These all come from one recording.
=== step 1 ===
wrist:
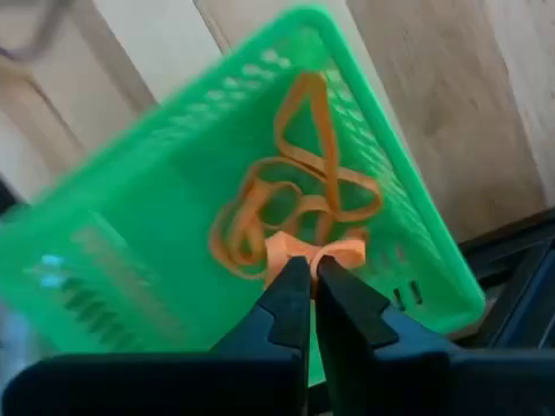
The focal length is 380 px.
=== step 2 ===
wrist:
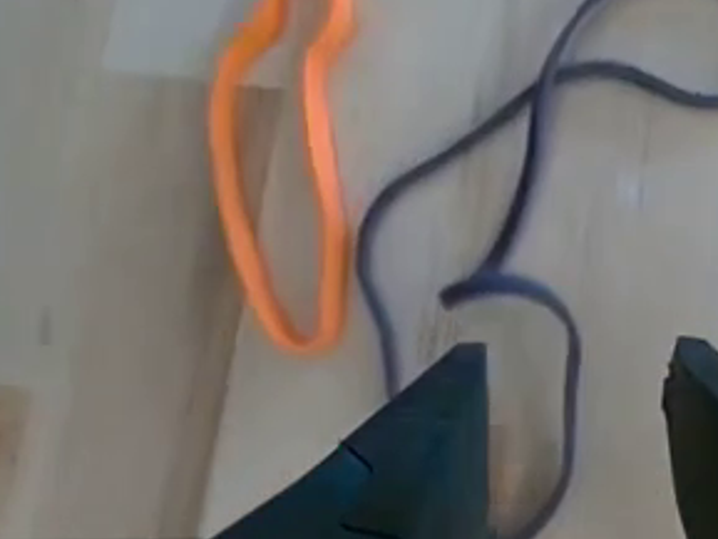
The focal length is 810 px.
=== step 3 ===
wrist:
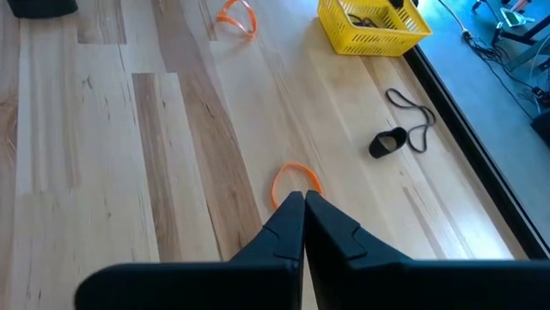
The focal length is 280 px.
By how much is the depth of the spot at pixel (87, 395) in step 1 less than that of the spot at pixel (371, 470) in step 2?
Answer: 3.4 centimeters.
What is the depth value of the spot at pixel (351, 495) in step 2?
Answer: 6.6 centimeters.
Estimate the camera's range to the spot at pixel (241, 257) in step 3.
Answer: 5.9 centimeters.
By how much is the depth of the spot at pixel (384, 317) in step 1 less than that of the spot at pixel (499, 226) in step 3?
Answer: 28.3 centimeters.
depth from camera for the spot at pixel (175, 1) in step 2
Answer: 17.7 centimeters.
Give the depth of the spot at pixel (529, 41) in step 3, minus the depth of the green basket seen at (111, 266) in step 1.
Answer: 236.4 centimeters.
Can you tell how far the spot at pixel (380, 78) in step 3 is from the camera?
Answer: 41.0 centimeters.
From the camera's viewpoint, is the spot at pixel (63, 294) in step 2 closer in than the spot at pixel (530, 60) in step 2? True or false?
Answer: False.
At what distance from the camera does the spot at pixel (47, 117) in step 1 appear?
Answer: 17.1 centimeters.
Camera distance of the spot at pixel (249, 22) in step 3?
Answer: 37.2 centimeters.
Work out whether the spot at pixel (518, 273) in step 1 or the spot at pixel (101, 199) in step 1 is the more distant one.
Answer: The spot at pixel (101, 199) in step 1.
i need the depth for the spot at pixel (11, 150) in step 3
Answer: 21.3 centimeters.
